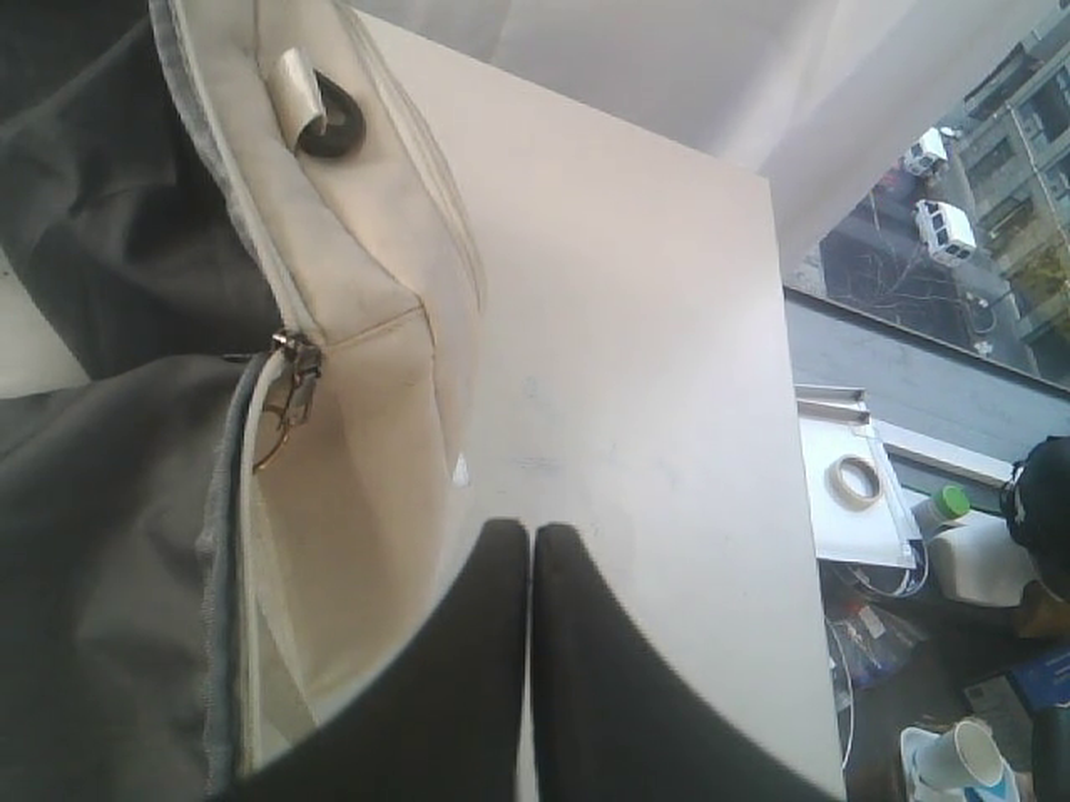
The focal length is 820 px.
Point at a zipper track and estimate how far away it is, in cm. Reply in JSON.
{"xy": [410, 124], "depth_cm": 31.9}
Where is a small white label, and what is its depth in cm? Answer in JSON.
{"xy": [866, 614], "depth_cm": 138.4}
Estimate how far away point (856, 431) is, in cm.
155.9
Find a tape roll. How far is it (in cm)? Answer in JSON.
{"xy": [856, 500], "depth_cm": 145.5}
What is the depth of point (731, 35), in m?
0.75
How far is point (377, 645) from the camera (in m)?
0.32
